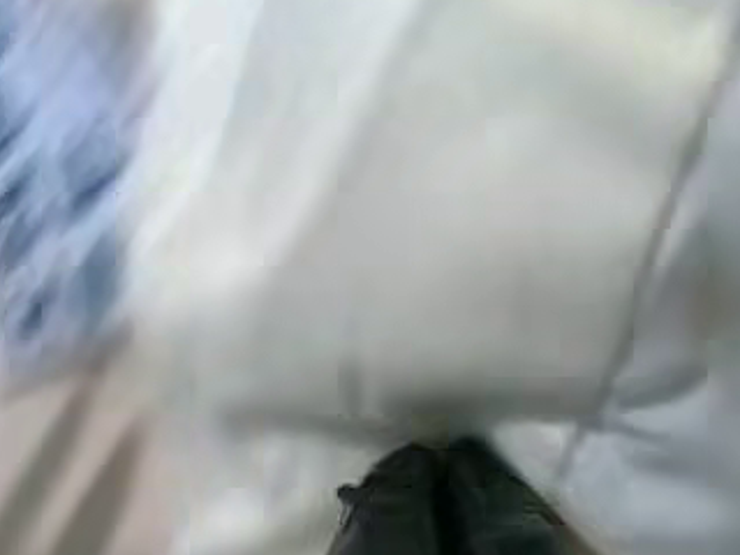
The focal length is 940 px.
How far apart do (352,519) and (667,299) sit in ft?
0.11

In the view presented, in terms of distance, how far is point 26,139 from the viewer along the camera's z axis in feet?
1.17

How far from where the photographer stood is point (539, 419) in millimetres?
85

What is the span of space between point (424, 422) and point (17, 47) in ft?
1.04

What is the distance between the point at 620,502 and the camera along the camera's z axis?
8.1 centimetres

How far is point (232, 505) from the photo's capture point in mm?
121

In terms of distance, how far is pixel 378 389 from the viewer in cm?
9.5

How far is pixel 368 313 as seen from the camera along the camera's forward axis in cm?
9.5

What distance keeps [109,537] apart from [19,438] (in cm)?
7.4

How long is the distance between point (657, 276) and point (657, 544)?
24 millimetres

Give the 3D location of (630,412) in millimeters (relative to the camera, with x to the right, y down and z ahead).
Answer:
(22, 12, 81)

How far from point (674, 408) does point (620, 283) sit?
0.01 metres

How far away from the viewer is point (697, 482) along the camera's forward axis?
0.261 ft

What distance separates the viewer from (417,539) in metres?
0.08

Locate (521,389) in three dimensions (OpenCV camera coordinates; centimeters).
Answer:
(1.4, 1.0, 8.5)

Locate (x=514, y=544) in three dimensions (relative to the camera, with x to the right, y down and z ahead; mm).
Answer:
(12, 23, 78)

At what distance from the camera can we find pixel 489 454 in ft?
0.26
